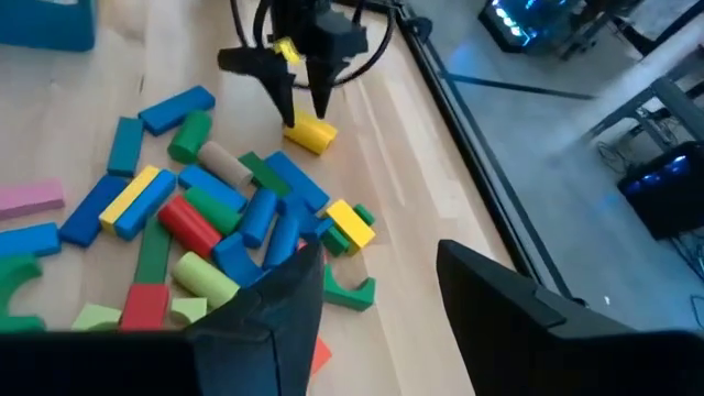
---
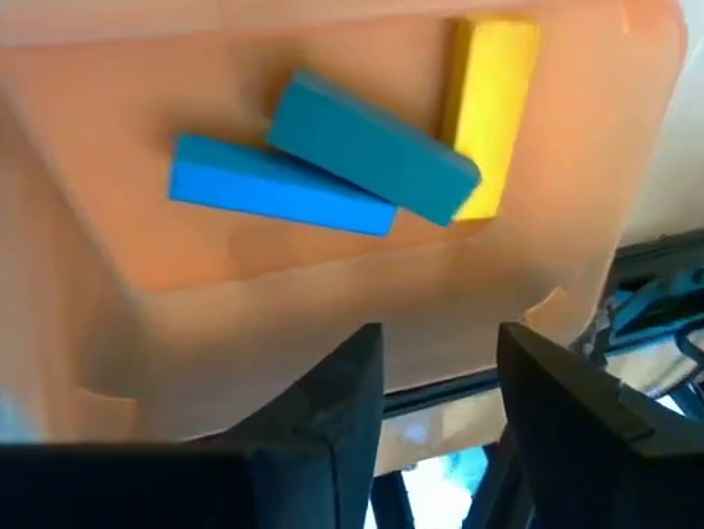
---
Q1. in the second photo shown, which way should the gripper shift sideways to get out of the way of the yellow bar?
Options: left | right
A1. left

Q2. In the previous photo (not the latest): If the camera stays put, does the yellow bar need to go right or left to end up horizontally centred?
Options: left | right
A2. right

